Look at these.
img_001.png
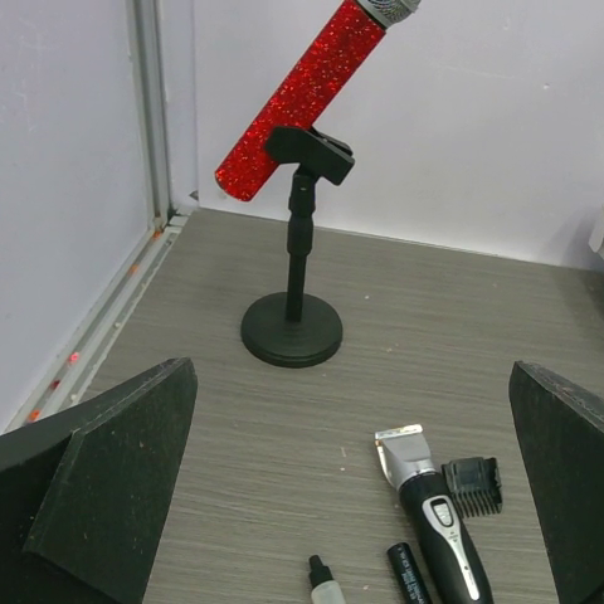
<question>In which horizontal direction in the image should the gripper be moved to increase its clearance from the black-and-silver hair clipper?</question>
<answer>left</answer>
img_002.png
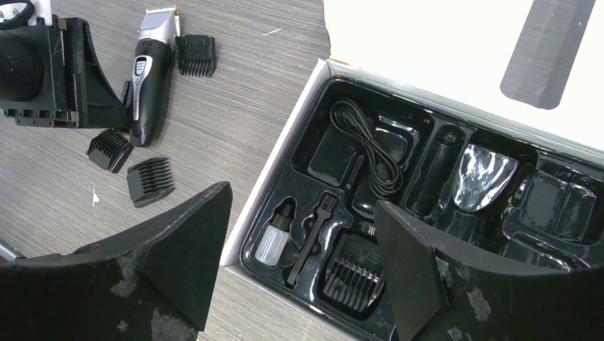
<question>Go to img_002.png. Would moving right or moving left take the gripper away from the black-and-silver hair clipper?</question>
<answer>right</answer>
